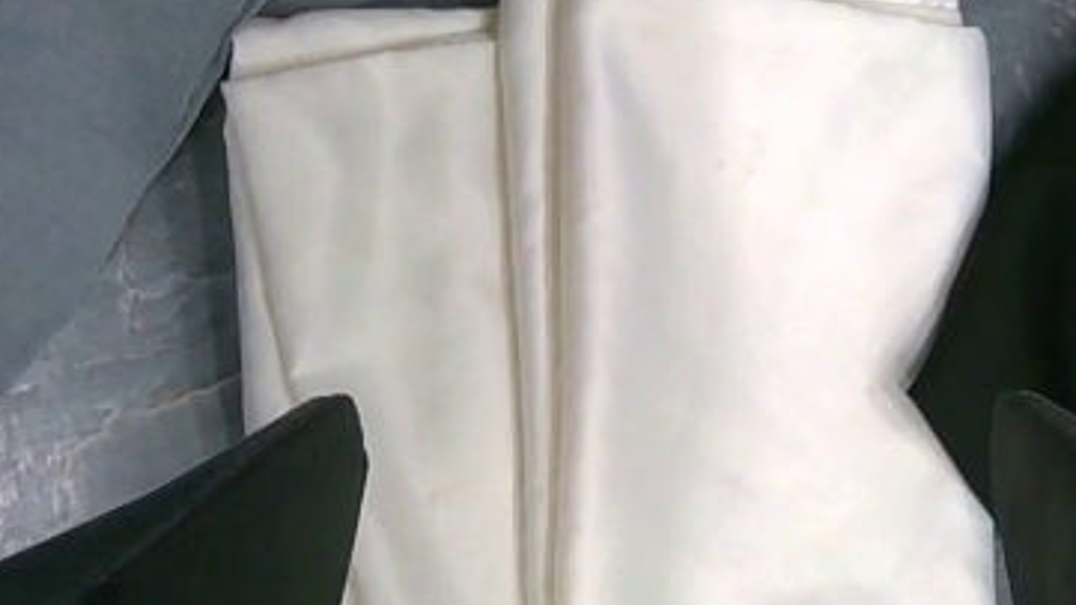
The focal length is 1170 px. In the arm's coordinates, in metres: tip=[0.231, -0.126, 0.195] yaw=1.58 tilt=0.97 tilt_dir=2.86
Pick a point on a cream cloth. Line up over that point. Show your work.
Cream cloth: at (615, 251)
Spot straight below the gripper: (423, 359)
Error right in the picture ≈ 0.050 m
Error up in the picture ≈ 0.029 m
Picture right, in the arm's axes = (cos(yaw), sin(yaw)) = (cos(1.58), sin(1.58)) = (-0.009, 1.000)
Picture up, in the arm's axes = (-sin(yaw), cos(yaw)) = (-1.000, -0.009)
Move = error right × picture right + error up × picture up = 0.050 × (-0.009, 1.000) + 0.029 × (-1.000, -0.009) = (-0.029, 0.050) m
Goal = tip + move = (0.231, -0.126) + (-0.029, 0.050) = (0.202, -0.076) m
Length of the move = √((-0.029)² + 0.050²) = 0.058 m
Already lined up (within 0.02 m)? 0.058 ≥ 0.02, so no
